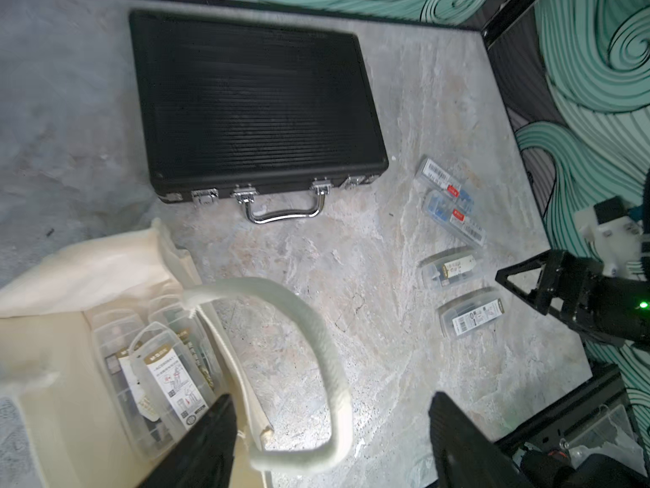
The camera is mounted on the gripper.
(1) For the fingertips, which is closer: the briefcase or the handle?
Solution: the handle
